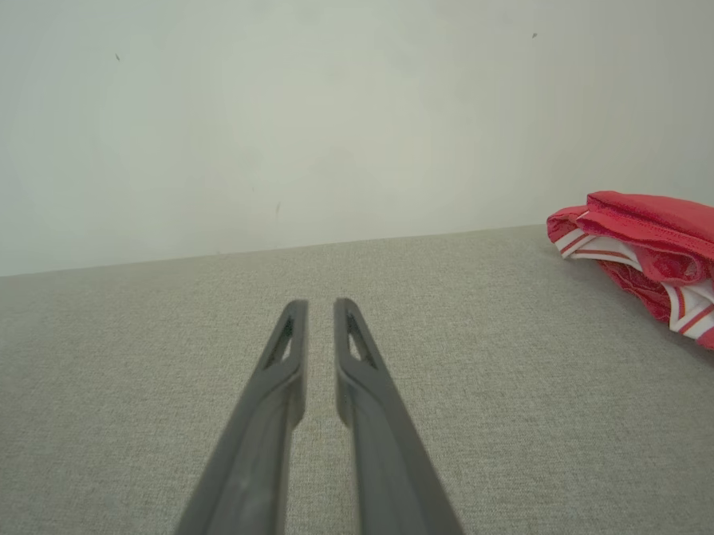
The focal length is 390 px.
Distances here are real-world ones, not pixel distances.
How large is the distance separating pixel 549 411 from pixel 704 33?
1.998 feet

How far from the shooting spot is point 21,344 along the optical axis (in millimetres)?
312

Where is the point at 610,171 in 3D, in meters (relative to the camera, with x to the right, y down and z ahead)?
(0.378, -0.143, 0.614)

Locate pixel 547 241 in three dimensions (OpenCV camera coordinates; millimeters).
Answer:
(199, -26, 425)

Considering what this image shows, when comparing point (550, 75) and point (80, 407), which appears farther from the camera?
point (550, 75)

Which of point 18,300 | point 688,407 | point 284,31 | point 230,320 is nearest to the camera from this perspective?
point 688,407

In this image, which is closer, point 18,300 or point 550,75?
point 18,300

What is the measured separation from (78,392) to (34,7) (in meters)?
0.574

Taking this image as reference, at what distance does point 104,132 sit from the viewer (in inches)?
23.17

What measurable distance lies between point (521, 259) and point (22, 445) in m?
0.419

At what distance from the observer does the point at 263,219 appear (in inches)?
25.42

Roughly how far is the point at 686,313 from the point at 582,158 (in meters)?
0.415

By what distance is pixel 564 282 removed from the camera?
0.341m

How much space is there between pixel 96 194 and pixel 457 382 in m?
0.652

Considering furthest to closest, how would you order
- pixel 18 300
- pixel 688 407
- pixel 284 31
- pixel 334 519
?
pixel 284 31 → pixel 18 300 → pixel 688 407 → pixel 334 519

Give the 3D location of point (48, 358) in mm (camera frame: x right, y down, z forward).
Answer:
(-248, 72, 292)

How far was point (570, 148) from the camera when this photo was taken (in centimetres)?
60.1

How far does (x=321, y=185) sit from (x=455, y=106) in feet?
0.725

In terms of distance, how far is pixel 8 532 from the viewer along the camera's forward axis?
174 mm

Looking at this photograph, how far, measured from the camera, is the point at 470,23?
0.539 m

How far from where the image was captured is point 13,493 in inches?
7.57

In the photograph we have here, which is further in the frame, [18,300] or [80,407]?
[18,300]

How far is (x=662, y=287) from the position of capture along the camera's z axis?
29.0 centimetres
